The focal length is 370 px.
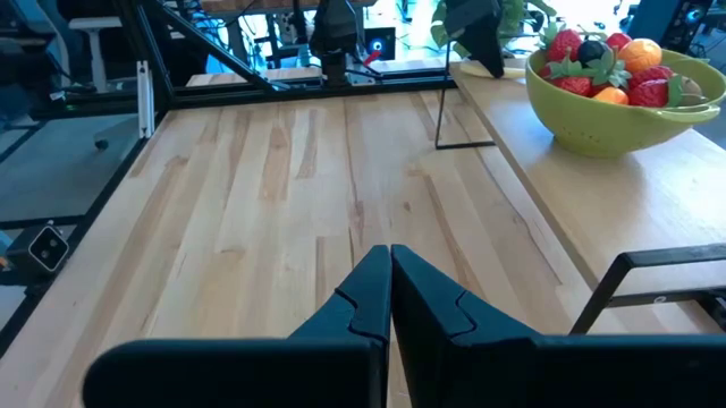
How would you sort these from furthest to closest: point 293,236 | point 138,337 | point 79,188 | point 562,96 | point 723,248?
point 79,188
point 293,236
point 138,337
point 562,96
point 723,248

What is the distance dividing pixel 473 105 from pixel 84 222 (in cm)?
54.8

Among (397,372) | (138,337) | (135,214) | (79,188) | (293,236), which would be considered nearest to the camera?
(397,372)

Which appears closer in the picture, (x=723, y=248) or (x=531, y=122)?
(x=723, y=248)

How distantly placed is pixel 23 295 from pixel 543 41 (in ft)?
2.057

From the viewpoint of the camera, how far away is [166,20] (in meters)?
0.665

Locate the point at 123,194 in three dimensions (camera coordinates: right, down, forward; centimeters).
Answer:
(-36.5, -1.3, 56.2)

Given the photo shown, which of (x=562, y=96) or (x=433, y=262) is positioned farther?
(x=433, y=262)

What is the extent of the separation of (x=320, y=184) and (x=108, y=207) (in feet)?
1.032

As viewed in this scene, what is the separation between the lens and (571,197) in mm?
303

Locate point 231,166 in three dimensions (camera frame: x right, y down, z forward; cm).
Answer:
(-21.3, -6.1, 60.9)

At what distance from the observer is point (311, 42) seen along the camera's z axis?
2.413 feet

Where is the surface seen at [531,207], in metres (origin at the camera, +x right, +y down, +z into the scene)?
(0.235, 0.007, 0.506)

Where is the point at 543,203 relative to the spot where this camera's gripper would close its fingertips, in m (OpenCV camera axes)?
(0.141, -0.018, 0.194)

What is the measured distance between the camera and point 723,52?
2.180 meters

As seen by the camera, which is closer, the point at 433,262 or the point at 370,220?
the point at 433,262

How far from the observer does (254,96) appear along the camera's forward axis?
2.540 feet

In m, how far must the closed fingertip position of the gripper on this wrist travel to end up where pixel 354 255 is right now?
0.347

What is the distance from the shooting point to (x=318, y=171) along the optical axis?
23.08 inches

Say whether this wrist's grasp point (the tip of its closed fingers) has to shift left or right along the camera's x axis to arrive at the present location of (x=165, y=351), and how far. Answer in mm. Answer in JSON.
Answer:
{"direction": "left", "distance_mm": 29}

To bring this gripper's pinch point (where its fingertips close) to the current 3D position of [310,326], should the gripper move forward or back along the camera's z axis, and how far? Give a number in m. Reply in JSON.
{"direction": "back", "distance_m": 0.048}

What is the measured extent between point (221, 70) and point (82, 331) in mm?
679

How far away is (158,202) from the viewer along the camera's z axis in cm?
54.4

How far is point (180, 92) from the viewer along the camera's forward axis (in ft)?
2.583

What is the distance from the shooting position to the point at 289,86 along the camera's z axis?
782 millimetres

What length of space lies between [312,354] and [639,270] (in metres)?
0.277

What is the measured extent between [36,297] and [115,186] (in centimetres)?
20.7
